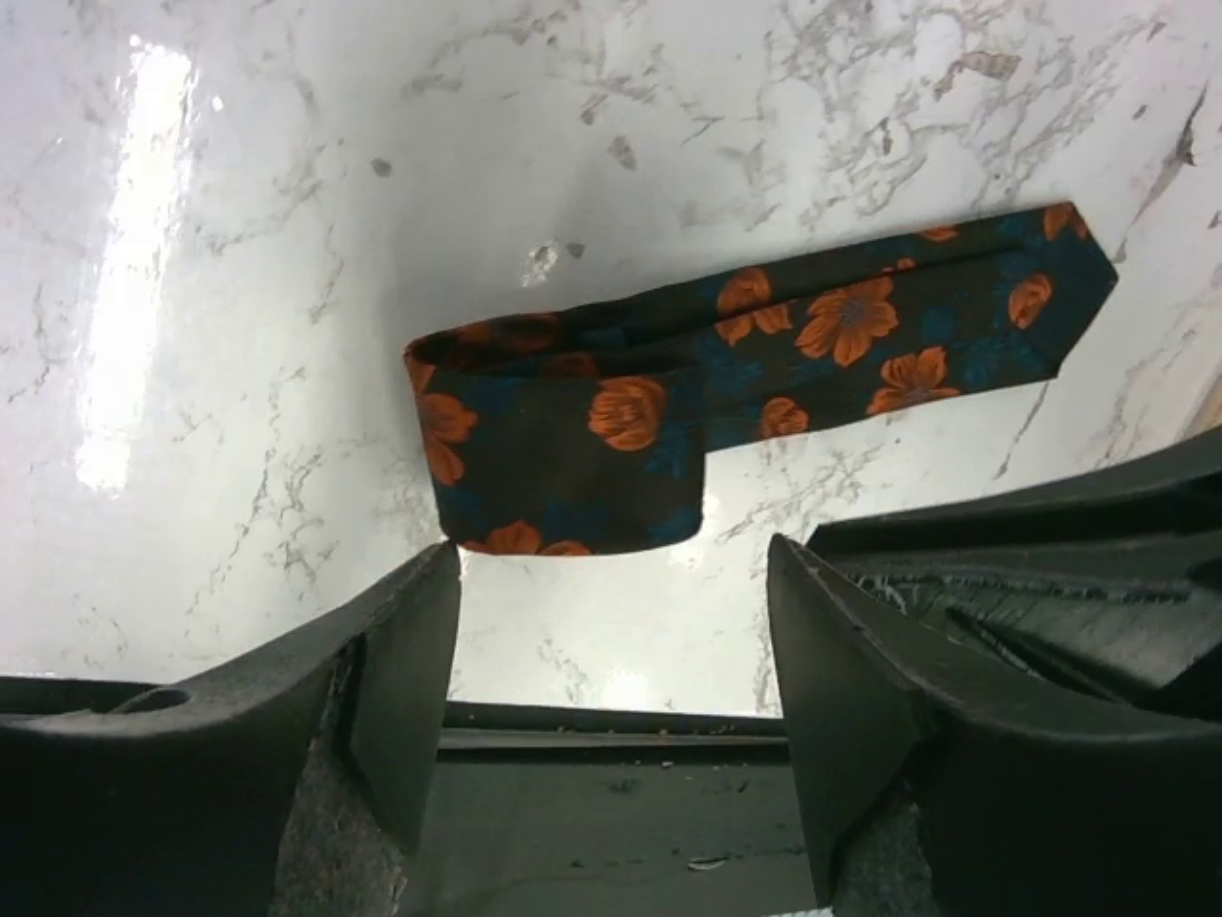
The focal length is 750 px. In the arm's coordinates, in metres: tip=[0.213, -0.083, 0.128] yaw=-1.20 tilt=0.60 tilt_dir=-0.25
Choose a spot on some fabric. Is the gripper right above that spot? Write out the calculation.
Fabric: pixel (569, 425)
Spot straight below the gripper: (521, 434)
Offset right in the image ≈ 0.013 m
Offset up in the image ≈ 0.003 m
Image right, in the arm's axes = (cos(yaw), sin(yaw)) = (cos(-1.20), sin(-1.20)) = (0.362, -0.932)
Image up, in the arm's axes = (-sin(yaw), cos(yaw)) = (0.932, 0.362)
Move = offset right × image right + offset up × image up = 0.013 × (0.362, -0.932) + 0.003 × (0.932, 0.362) = (0.008, -0.011) m
New position = tip + move = (0.213, -0.083) + (0.008, -0.011) = (0.221, -0.094) m
Length of the move = √(0.008² + (-0.011)²) = 0.014 m
Lined up (within 0.02 m)? 0.014 < 0.02, so yes
